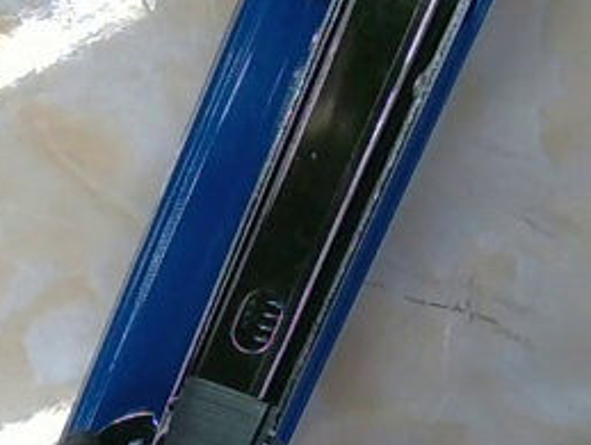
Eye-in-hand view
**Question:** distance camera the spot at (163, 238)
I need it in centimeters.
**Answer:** 13.4 cm.

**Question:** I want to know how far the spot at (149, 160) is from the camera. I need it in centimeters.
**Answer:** 14.5 cm.

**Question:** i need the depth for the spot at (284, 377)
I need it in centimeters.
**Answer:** 12.6 cm.

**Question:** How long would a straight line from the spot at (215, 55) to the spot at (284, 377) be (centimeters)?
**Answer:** 5.1 cm.

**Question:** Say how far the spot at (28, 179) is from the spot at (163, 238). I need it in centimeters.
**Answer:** 2.7 cm.

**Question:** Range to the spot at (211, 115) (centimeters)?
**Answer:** 13.1 cm.

